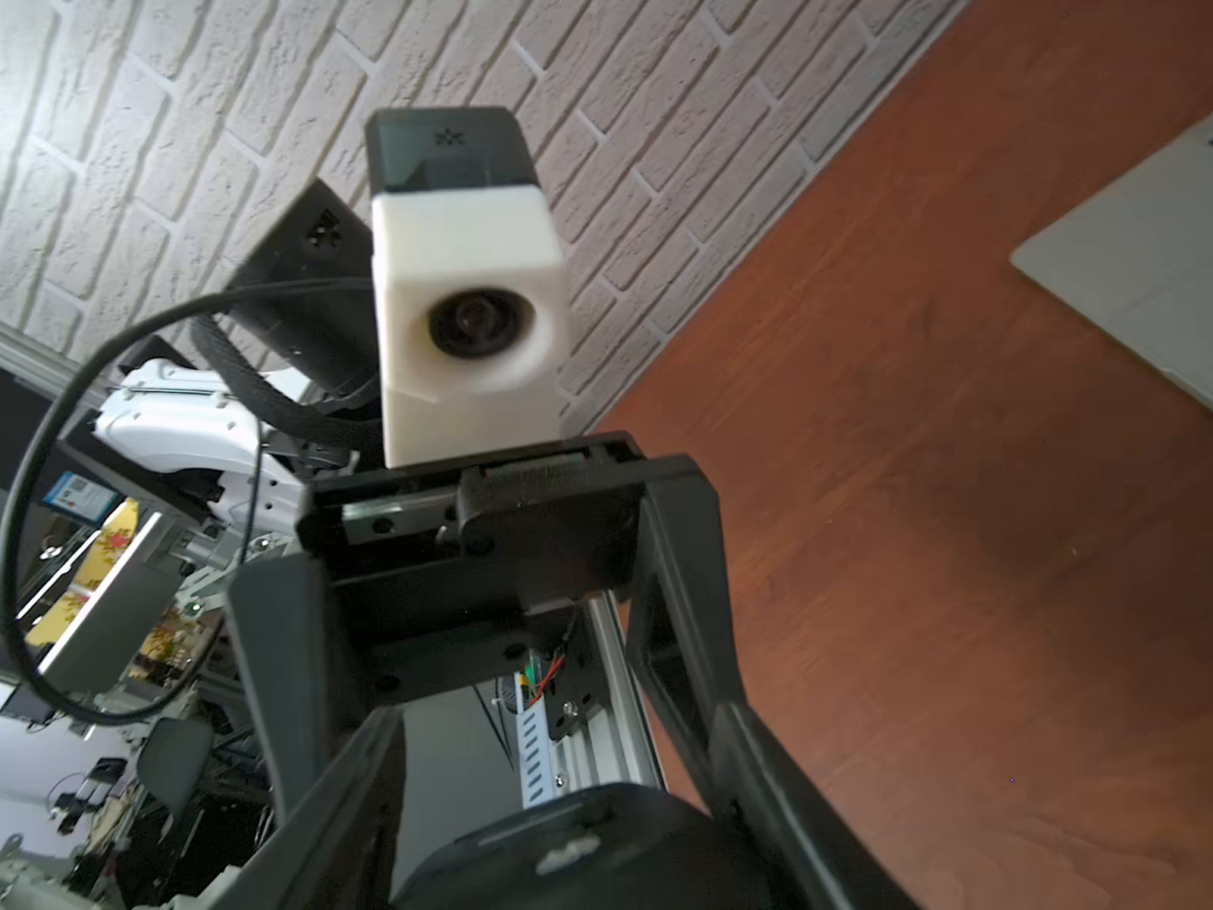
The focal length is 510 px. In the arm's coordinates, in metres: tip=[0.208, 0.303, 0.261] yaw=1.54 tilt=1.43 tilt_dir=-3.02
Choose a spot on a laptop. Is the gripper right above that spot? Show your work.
Laptop: at (1173, 248)
Spot straight below the gripper: (695, 797)
Error right in the picture: about 0.229 m
Error up in the picture: about 0.244 m
Picture right, in the arm's axes = (cos(yaw), sin(yaw)) = (cos(1.54), sin(1.54)) = (0.031, 1.000)
Picture up, in the arm's axes = (-sin(yaw), cos(yaw)) = (-1.000, 0.031)
Move = error right * picture right + error up * picture up = 0.229 * (0.031, 1.000) + 0.244 * (-1.000, 0.031) = (-0.237, 0.237) m
Target = tip + move = (0.208, 0.303) + (-0.237, 0.237) = (-0.029, 0.540) m
Distance to move = sqrt((-0.237)^2 + 0.237^2) = 0.335 m
Lined up (within 0.02 m)? 0.335 >= 0.02, so no
